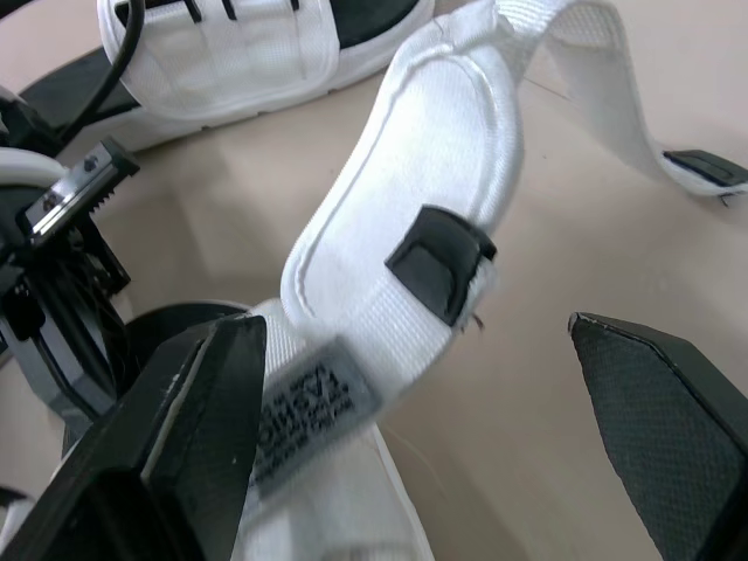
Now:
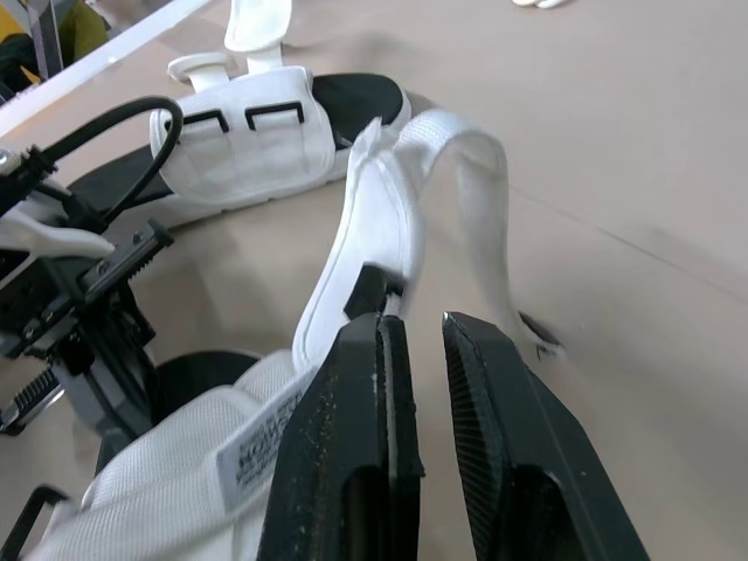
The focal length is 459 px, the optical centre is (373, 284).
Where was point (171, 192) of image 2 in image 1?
[137, 104]
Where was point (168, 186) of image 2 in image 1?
[133, 96]
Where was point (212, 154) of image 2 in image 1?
[183, 53]
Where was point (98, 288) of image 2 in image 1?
[46, 228]
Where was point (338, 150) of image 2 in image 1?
[343, 48]
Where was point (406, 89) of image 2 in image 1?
out of view
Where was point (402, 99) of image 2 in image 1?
out of view
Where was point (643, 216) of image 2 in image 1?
[745, 134]
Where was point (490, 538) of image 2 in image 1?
on the gripper
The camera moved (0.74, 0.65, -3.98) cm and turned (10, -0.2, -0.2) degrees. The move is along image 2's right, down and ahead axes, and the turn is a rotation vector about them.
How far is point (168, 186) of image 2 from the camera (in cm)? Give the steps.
Match in image 1: (133, 96)
Lens distortion: small
Corrected for the turn = (133, 96) rotated by (-10, 0.2, 0.2) degrees = (148, 184)
Shift in x = 148 - 168 = -20 px
Pixels from centre = 148 - 373 = -225 px
Depth = (focal length * move right - pixels from centre * move ahead) / shift = (459 * 0.74 - (-225) * (-3.98)) / (-20) = (339.66 - 895.5) / (-20) = -555.84 / (-20) = 27.8 cm
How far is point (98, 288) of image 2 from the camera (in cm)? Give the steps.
Match in image 1: (46, 228)
Lens distortion: small
Corrected for the turn = (46, 228) rotated by (-10, 0.2, 0.2) degrees = (50, 307)
Shift in x = 50 - 98 = -48 px
Pixels from centre = 50 - 373 = -323 px
Depth = (focal length * move right - pixels from centre * move ahead) / shift = (459 * 0.74 - (-323) * (-3.98)) / (-48) = (339.66 - 1285.54) / (-48) = -945.88 / (-48) = 19.7 cm
